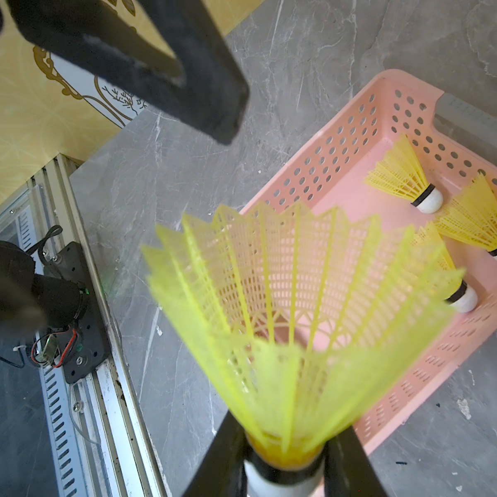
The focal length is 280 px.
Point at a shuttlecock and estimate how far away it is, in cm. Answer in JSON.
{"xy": [397, 177], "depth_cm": 28.5}
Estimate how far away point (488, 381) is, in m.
0.249
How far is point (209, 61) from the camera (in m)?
0.061
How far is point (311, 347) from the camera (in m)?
0.094
